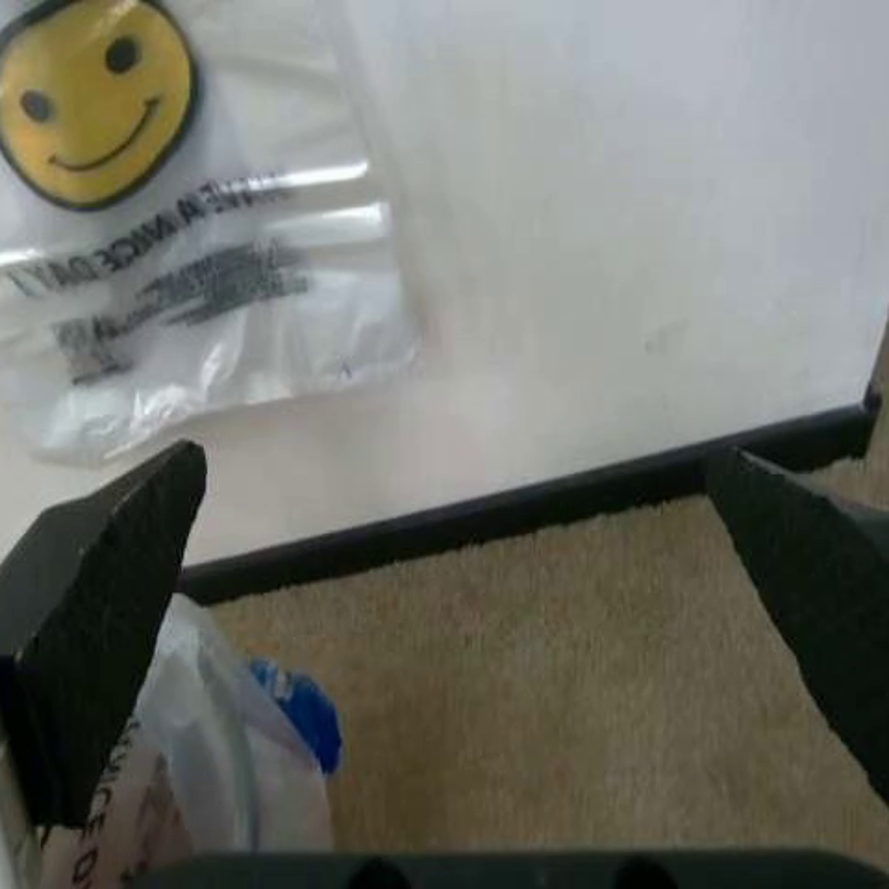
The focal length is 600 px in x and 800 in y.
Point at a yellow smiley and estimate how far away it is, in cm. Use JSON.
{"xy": [89, 78], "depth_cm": 33.8}
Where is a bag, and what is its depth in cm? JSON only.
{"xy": [139, 195], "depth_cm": 38.2}
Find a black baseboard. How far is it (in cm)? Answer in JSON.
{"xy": [810, 443], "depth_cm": 52.0}
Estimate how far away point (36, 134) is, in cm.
34.9
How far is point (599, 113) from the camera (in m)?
0.372
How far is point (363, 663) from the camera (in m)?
0.591
